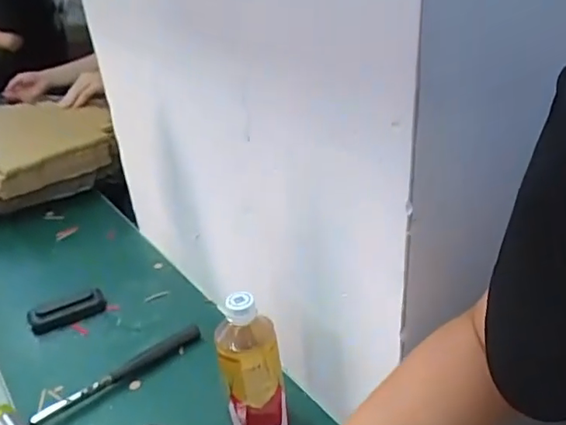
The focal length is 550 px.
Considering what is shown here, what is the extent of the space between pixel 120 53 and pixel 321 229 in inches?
19.98

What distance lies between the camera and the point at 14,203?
111.5 centimetres

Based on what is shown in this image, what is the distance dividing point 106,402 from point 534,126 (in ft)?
1.912

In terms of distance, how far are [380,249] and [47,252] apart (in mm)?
675

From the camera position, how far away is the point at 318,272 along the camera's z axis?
24.67 inches

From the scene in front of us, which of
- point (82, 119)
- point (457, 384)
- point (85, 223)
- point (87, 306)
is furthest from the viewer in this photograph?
point (82, 119)

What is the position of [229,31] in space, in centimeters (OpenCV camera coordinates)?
(-4.6, -15.7, 48.9)

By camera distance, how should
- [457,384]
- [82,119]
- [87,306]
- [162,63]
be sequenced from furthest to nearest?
[82,119], [87,306], [162,63], [457,384]

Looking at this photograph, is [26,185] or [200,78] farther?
[26,185]

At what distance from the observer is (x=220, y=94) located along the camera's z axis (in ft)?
1.994

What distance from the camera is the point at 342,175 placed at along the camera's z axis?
0.507 meters

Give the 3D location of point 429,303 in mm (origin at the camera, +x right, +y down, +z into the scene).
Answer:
(129, 80, 478)

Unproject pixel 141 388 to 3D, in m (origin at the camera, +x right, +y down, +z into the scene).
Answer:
(-0.182, 0.228, 0.715)

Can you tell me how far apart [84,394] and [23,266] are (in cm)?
36.7

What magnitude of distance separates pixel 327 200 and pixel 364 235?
0.073m

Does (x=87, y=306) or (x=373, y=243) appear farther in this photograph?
(x=87, y=306)

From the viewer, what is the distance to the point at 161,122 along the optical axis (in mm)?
793

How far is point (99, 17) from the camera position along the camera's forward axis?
887 mm

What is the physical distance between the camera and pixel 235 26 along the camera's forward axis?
46.8 cm

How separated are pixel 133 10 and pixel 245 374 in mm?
555

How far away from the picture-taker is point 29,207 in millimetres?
1142

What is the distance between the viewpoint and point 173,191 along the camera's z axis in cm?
86.4

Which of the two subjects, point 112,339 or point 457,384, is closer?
point 457,384
